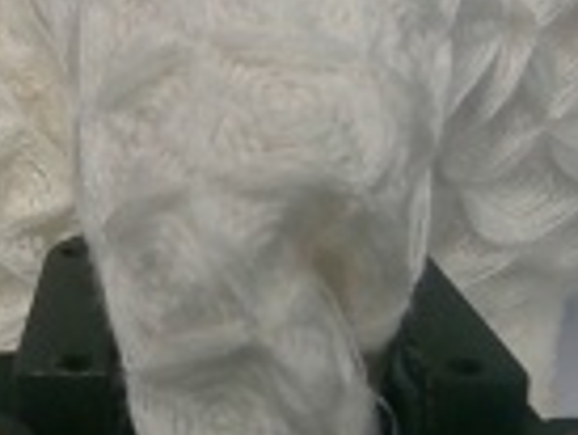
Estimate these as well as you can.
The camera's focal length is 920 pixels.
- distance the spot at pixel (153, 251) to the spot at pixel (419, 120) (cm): 2.6
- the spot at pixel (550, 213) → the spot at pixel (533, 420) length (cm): 3.4
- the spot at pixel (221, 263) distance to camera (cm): 7.3
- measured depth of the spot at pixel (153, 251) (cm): 7.5
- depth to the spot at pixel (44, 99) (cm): 10.0
